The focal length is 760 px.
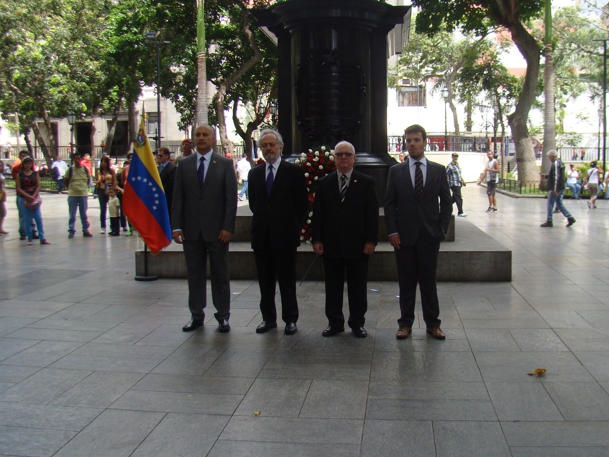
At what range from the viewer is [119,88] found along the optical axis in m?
41.2

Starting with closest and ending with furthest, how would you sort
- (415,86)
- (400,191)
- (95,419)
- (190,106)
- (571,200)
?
1. (95,419)
2. (400,191)
3. (571,200)
4. (190,106)
5. (415,86)

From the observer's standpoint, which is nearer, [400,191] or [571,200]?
[400,191]

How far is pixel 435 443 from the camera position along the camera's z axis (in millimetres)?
4165

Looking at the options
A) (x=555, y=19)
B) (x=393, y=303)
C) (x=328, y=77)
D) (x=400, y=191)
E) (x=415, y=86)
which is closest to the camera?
(x=400, y=191)

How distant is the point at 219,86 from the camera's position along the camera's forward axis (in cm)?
3192

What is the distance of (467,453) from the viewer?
4.02m

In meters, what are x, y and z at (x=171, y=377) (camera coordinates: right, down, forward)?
(-0.96, 1.07, 5.51)

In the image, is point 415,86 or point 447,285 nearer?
point 447,285

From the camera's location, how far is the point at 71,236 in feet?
51.1

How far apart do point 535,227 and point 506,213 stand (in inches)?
165

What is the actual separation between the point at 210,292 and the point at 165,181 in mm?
1543

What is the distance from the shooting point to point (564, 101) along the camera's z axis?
50966 millimetres

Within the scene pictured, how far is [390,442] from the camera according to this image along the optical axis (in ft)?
13.8

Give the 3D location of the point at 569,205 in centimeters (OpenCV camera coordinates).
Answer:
(854, -75, 2400)

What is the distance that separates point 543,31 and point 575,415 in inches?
1801

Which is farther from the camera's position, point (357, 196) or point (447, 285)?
point (447, 285)

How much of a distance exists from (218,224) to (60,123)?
188 ft

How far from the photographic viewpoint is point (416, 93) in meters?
66.1

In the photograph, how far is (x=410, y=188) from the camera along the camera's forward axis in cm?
639

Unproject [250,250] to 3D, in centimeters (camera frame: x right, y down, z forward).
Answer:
(-68, 28, 962)

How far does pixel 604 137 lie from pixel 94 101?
26.4 meters

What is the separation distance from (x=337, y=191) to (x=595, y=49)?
43.9 metres
